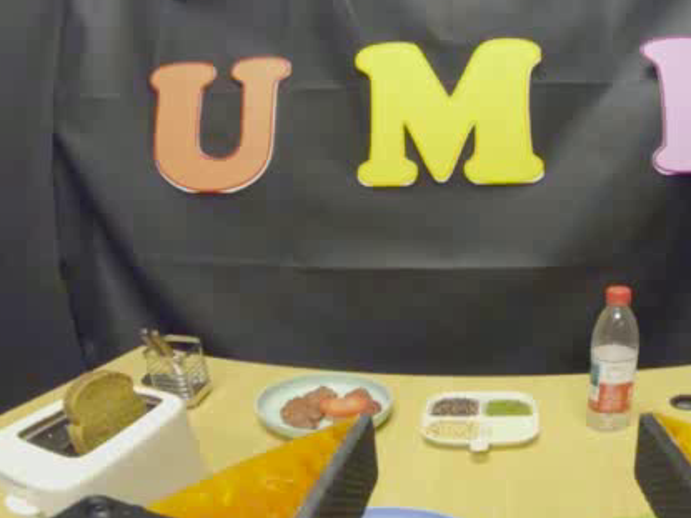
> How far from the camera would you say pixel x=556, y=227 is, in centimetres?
95.0
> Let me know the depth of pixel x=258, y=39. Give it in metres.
1.045
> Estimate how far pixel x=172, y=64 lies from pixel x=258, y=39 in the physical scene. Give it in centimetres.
21.7
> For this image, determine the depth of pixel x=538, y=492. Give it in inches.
21.3
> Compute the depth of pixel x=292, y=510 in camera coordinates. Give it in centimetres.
10.7
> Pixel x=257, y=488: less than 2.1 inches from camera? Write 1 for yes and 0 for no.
0
